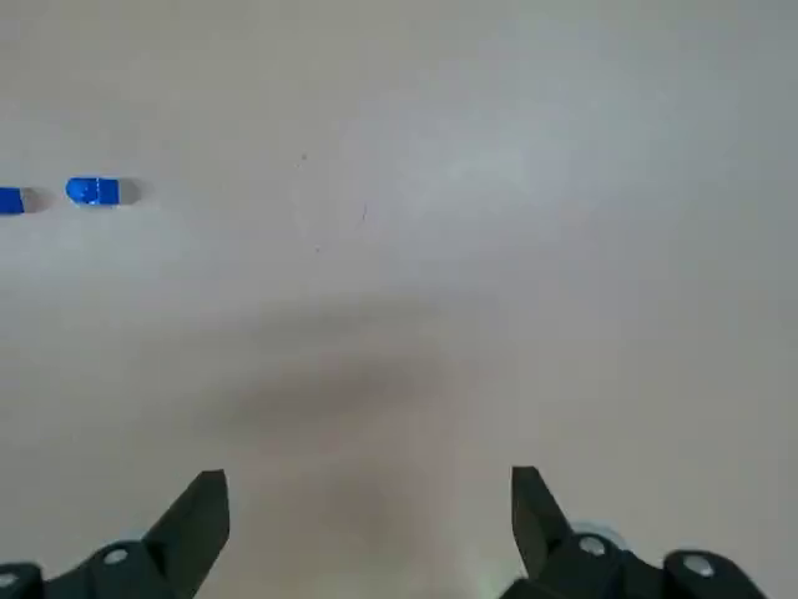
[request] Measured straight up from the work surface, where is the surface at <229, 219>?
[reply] 0.0 inches
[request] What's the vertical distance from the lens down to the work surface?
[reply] 23.6 inches
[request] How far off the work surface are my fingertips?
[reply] 17.9 inches
